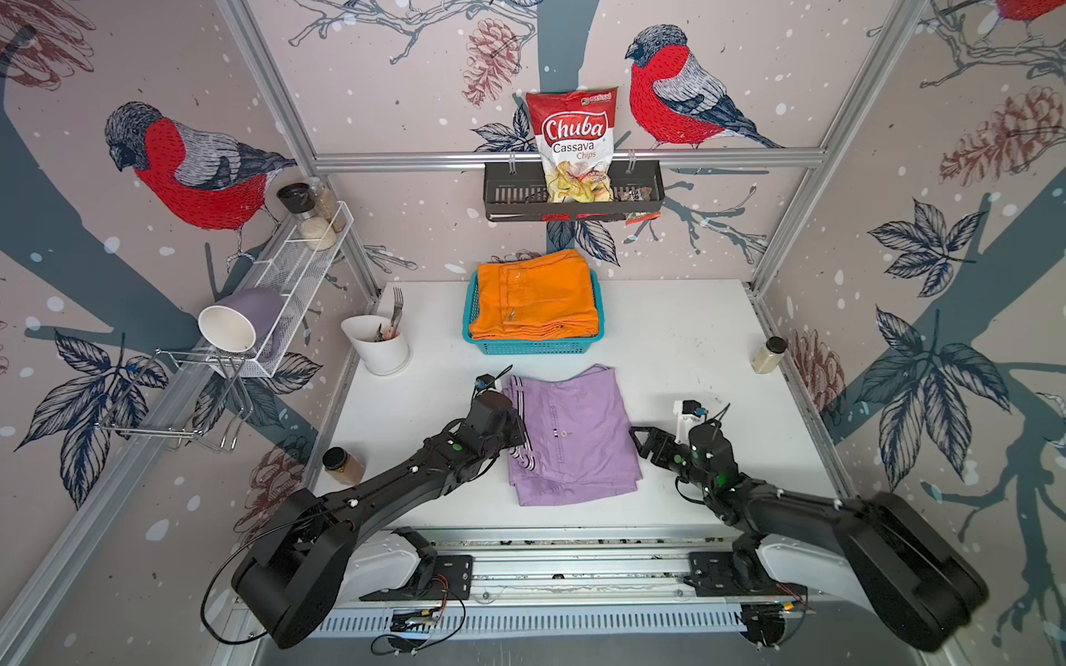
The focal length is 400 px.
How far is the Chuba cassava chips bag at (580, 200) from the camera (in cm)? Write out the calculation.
True span ~ 13.9 cm
Edges: (549, 201), (612, 200)
Span in the image = sqrt((612 - 549)**2 + (201 - 200)**2) = 63 px
Distance from the camera = focal length * true span / span in the image = 400 * 13.9 / 63 = 88.3 cm
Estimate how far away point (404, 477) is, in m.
0.537
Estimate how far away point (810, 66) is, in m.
0.826
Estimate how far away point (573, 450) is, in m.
0.887
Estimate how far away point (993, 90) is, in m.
0.602
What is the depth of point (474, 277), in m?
1.131
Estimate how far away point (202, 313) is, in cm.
61.1
